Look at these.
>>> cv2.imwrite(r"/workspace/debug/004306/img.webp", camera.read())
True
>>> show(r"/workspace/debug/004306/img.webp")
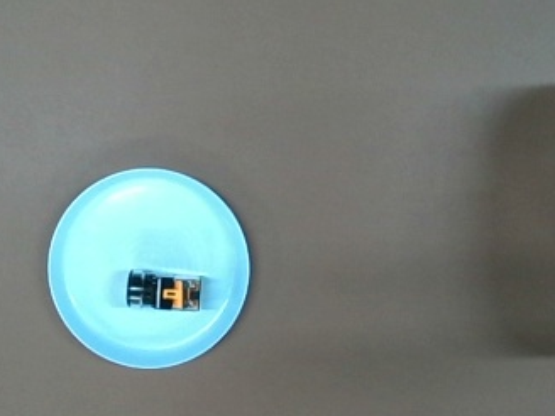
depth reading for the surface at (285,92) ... 24.5 inches
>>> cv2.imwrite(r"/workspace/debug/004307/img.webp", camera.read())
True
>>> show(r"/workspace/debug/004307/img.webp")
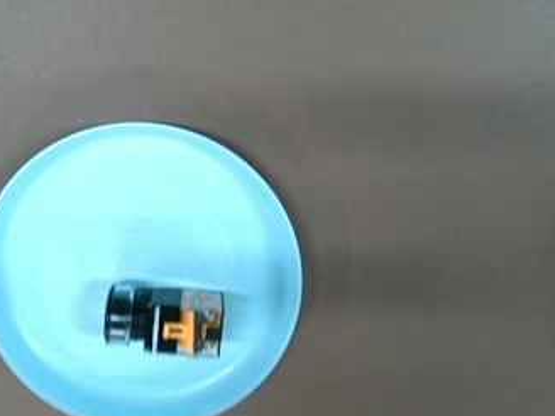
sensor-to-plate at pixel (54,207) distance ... 14.4 inches
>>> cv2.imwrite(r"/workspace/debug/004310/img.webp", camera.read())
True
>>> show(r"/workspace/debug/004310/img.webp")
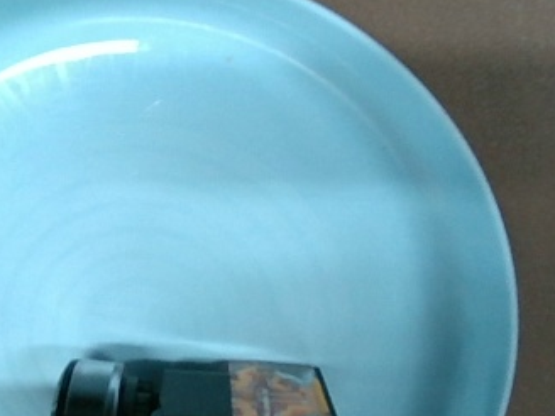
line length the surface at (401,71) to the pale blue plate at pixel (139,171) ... 2.6 inches
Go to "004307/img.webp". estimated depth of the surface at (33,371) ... 14.8 inches
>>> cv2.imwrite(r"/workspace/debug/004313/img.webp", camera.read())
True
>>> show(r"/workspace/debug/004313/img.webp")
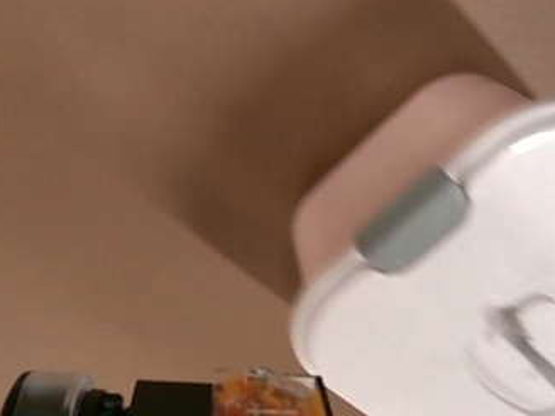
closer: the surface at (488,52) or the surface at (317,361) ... The surface at (317,361)
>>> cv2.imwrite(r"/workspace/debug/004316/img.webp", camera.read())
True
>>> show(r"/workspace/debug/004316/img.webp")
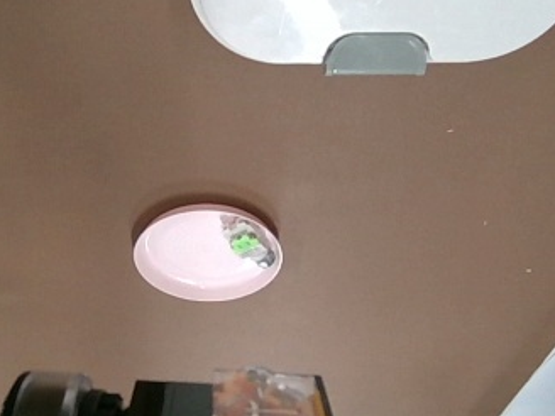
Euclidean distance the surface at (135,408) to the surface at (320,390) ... 1.6 inches
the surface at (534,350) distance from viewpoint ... 41.4 inches
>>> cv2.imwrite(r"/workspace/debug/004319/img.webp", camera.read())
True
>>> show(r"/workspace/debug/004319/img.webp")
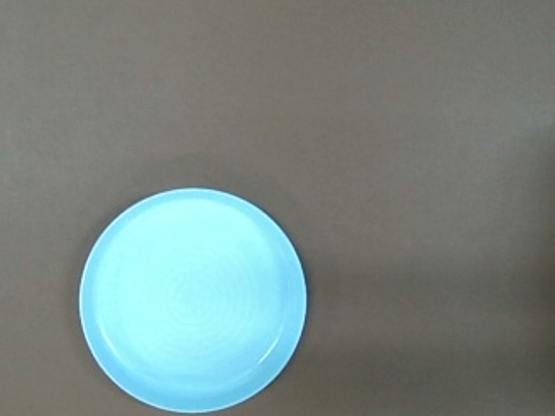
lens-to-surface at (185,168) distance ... 21.4 inches
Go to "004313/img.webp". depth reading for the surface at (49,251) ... 20.4 inches
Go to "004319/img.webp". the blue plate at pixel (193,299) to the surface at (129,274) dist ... 2.3 inches
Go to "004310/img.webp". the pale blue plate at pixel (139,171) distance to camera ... 6.3 inches
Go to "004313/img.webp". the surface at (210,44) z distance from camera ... 18.3 inches
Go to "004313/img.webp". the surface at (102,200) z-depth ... 19.9 inches
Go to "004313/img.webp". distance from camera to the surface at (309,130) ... 20.1 inches
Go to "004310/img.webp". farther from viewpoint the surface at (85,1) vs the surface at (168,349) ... The surface at (168,349)
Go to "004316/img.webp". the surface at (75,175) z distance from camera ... 27.8 inches
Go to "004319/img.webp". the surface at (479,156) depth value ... 22.9 inches
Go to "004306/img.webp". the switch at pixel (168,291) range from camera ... 22.8 inches
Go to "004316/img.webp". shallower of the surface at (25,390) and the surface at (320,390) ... The surface at (25,390)
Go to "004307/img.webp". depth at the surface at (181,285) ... 15.1 inches
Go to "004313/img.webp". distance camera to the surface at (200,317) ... 22.8 inches
